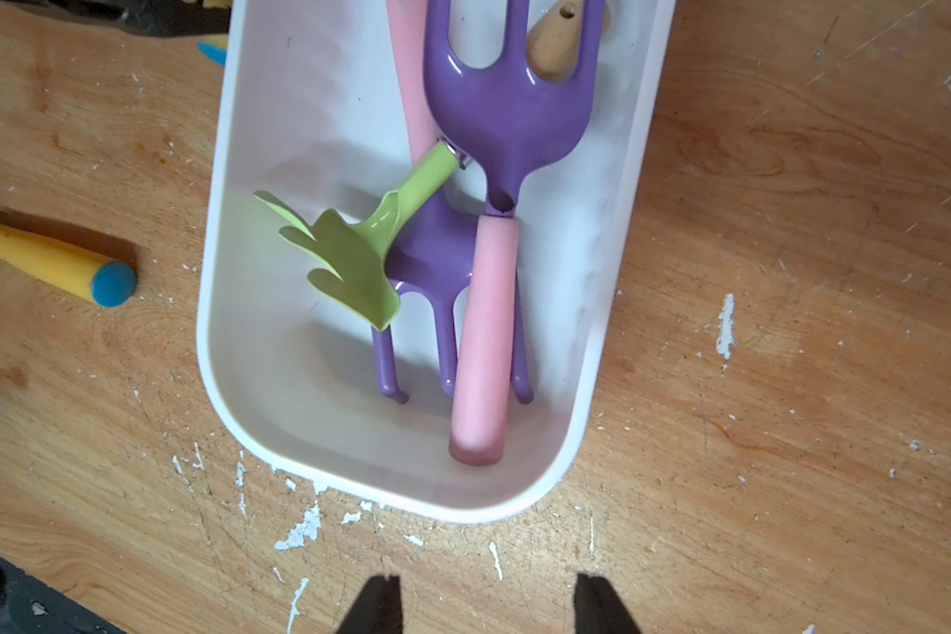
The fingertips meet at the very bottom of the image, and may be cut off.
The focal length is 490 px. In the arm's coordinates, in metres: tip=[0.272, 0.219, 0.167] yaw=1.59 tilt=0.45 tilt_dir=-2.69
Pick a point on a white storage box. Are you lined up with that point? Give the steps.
White storage box: pixel (310, 140)
Spot straight below the gripper: (550, 465)
Offset right in the picture ~ -0.122 m
Offset up in the picture ~ 0.127 m
Picture right, in the arm's axes = (cos(yaw), sin(yaw)) = (cos(1.59), sin(1.59)) = (-0.019, 1.000)
Picture up, in the arm's axes = (-sin(yaw), cos(yaw)) = (-1.000, -0.019)
Move = offset right * picture right + offset up * picture up = -0.122 * (-0.019, 1.000) + 0.127 * (-1.000, -0.019) = (-0.125, -0.124) m
Goal = tip + move = (0.272, 0.219) + (-0.125, -0.124) = (0.147, 0.095) m
Length of the move = sqrt((-0.125)**2 + (-0.124)**2) = 0.176 m
Lined up (within 0.02 m)? 0.176 >= 0.02, so no
